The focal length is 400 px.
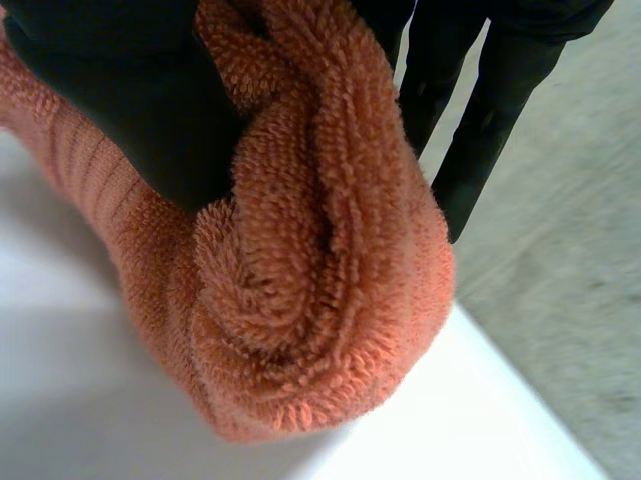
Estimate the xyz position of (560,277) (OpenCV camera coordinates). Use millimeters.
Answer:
(323, 54, 519)

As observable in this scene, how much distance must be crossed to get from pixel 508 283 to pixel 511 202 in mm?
118

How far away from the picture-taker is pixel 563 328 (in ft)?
1.666

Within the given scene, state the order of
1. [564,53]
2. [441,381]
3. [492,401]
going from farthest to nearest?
[564,53] > [492,401] > [441,381]

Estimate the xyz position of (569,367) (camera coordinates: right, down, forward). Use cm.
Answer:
(32.0, 16.6, 49.6)

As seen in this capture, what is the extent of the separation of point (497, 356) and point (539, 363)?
0.058m

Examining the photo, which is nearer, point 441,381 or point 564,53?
point 441,381

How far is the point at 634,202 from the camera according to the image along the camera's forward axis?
1.602 ft

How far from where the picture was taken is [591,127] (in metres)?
0.530

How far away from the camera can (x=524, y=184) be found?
566mm

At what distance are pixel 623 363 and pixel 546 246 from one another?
163 mm

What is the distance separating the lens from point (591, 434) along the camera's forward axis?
472 mm

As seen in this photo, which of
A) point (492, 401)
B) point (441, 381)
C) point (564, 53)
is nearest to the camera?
point (441, 381)

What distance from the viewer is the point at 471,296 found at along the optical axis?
58.1cm

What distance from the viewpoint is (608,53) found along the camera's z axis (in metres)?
0.534

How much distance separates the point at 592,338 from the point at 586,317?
0.085ft

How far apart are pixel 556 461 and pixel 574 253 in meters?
0.271

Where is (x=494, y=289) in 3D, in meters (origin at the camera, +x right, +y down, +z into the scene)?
(0.254, 0.076, 0.564)

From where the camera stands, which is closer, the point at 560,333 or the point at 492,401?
the point at 492,401

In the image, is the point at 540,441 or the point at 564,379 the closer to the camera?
the point at 540,441

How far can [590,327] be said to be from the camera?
49.1 centimetres

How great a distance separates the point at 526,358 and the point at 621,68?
1.341ft

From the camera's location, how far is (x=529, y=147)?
1.873 ft
